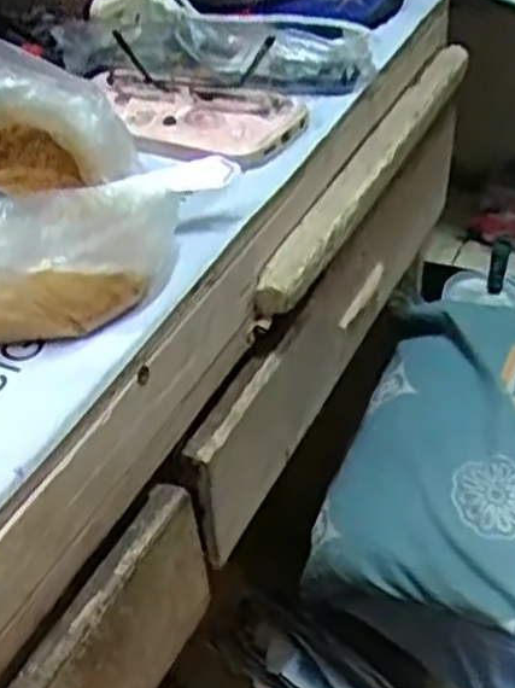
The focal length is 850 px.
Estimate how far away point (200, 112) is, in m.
0.552
